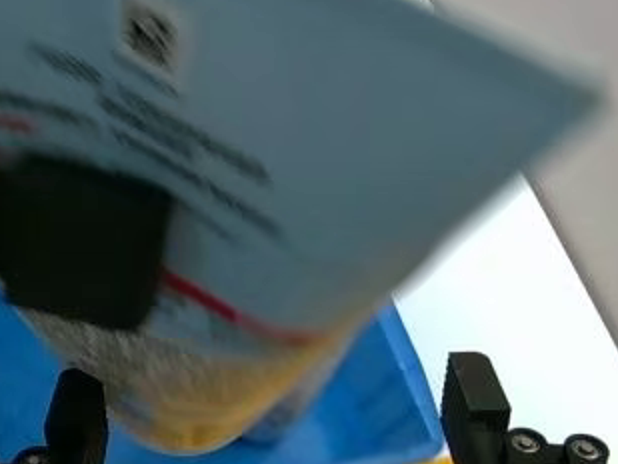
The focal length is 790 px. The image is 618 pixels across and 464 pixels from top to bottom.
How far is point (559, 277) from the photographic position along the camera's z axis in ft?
2.06

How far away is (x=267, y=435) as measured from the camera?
45.1 cm

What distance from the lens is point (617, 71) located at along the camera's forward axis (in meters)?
0.58

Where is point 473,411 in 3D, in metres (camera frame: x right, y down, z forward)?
(0.034, 0.037, 0.164)

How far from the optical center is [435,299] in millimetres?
582

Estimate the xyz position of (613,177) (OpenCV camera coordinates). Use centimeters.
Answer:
(22.5, -4.0, 60.9)

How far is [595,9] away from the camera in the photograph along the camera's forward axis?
1.899 ft

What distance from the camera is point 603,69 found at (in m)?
0.59

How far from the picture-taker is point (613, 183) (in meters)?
0.61

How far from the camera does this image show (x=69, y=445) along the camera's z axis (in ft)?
0.50

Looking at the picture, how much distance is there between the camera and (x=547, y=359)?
1.896 feet

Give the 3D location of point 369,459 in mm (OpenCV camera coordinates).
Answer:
(33, 124, 424)
